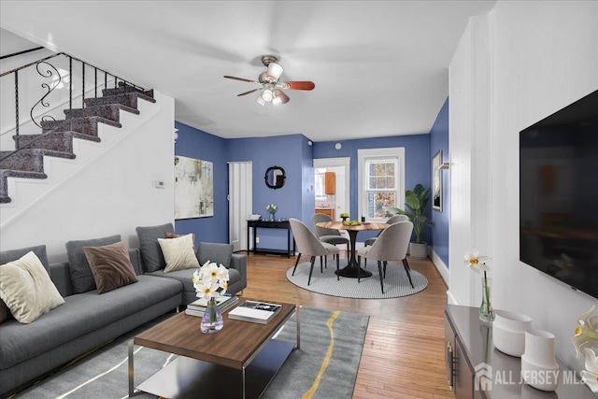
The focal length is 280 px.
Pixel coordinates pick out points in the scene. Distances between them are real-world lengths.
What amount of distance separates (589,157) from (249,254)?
5701mm

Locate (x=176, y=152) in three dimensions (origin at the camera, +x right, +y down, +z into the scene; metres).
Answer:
(-2.12, -0.81, 4.92)

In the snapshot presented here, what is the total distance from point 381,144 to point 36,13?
571cm

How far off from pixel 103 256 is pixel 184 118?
2981 mm

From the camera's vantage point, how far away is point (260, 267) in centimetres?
497

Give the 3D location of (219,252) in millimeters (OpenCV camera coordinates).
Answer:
(-951, 634, 3391)

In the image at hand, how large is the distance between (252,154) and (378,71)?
3.78 meters

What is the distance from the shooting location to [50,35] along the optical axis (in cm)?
247

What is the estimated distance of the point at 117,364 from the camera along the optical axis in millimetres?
2064

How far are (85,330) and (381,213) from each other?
225 inches

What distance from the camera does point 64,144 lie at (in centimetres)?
288

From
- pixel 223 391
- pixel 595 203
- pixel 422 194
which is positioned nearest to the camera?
pixel 595 203

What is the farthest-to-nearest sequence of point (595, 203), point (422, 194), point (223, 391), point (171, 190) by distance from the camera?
1. point (422, 194)
2. point (171, 190)
3. point (223, 391)
4. point (595, 203)

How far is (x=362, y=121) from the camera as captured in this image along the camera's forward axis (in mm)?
5023

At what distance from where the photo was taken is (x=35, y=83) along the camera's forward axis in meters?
3.41

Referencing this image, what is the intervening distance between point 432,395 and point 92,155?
364 cm

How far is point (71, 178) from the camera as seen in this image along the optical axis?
2799 millimetres

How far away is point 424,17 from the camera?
2.15m

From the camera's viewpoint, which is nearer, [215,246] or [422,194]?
[215,246]

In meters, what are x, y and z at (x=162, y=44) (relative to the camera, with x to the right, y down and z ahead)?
(-1.23, -1.40, 2.57)

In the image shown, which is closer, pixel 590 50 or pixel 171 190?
pixel 590 50

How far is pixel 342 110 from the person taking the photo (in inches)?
174

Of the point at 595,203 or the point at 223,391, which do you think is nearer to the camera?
the point at 595,203
